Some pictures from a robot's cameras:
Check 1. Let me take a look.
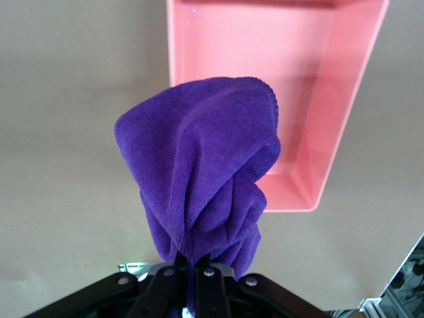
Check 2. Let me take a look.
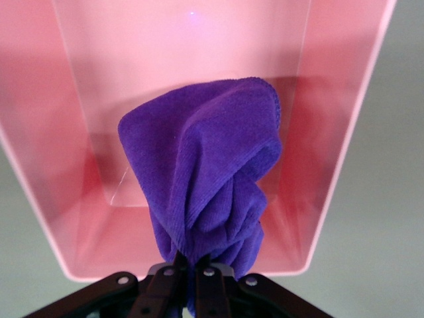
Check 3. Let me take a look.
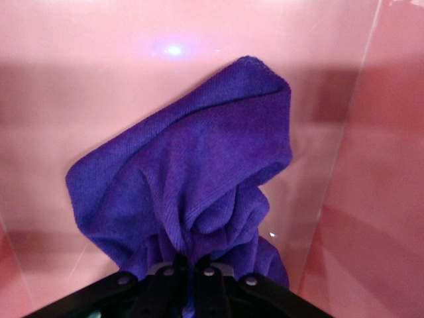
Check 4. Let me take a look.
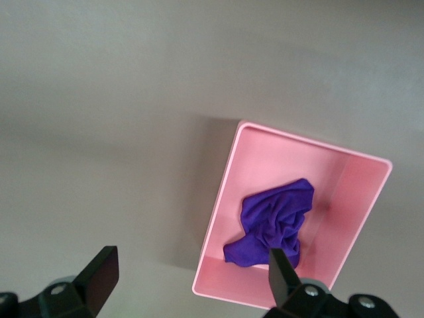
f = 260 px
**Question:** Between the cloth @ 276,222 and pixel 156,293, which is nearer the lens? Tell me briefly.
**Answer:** The cloth @ 276,222, it seems.

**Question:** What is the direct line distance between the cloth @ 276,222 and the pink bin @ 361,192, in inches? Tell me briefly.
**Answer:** Around 6.2 in.

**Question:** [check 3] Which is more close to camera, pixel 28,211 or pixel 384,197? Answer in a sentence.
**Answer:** The closer one is pixel 384,197.

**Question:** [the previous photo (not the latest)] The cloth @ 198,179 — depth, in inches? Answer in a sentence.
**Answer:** I'd say 5.1 in.

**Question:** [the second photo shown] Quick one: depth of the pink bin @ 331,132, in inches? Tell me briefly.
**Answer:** Close to 7.9 in.

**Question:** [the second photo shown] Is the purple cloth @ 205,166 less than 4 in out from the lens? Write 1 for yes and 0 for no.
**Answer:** 0

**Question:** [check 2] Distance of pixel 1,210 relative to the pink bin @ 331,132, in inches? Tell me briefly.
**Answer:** Roughly 15.8 in in a straight line.

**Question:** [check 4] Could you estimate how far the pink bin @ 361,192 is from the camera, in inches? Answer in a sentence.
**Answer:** I'd estimate 17.0 in.

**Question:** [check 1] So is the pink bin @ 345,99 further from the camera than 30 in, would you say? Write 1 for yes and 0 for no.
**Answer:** 0

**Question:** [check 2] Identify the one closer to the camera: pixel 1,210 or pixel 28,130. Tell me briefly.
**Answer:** Pixel 28,130, it seems.

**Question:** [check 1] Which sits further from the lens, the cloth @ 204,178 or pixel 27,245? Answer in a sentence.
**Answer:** Pixel 27,245 is the more distant one.

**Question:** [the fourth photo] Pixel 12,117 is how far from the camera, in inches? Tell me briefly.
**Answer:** Somewhere near 18.4 in.

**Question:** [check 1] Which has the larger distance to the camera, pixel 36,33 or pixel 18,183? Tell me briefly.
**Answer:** Pixel 18,183, by depth.

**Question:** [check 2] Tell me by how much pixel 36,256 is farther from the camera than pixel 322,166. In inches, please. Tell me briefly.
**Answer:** 6.4 in behind.

